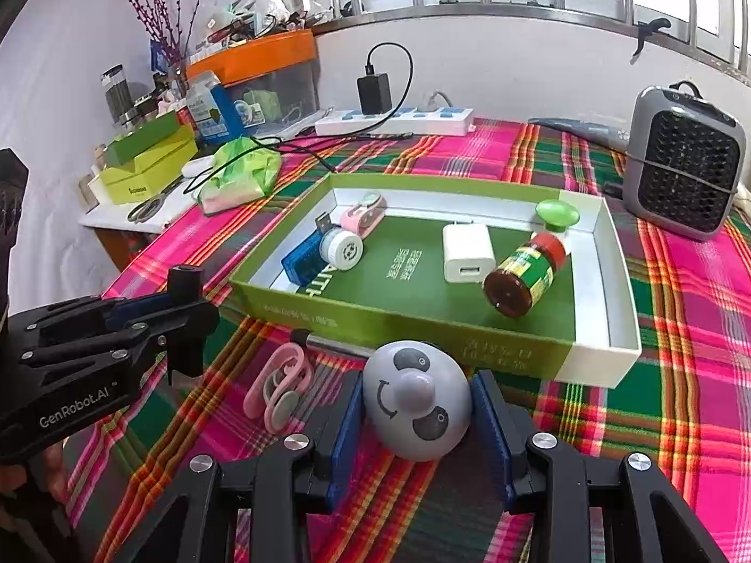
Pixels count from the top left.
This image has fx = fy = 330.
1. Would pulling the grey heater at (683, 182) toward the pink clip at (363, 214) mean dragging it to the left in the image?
Yes
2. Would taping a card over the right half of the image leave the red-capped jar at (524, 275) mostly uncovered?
No
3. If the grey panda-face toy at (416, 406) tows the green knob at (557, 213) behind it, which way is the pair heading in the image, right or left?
Left
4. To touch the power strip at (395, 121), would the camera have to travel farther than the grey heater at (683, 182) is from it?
Yes
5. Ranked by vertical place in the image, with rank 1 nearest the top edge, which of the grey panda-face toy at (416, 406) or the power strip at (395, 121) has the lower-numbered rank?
The power strip
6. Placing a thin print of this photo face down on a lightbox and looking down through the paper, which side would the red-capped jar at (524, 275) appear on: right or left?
Left
